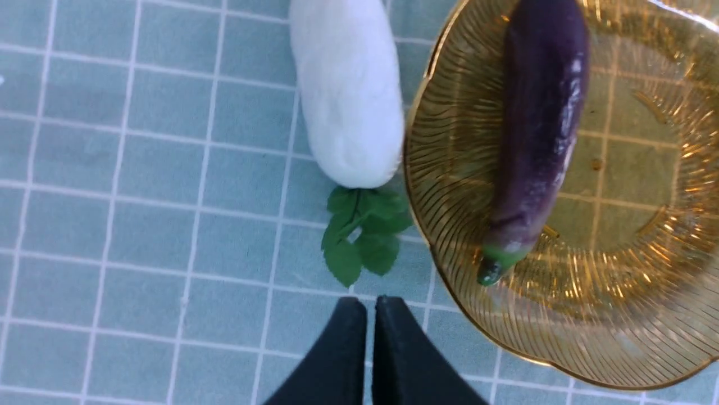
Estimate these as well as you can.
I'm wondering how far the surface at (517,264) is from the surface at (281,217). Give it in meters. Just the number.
0.14
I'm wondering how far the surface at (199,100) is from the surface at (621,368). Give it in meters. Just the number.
0.28
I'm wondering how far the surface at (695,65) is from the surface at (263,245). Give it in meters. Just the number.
0.28
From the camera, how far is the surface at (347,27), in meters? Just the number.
0.25
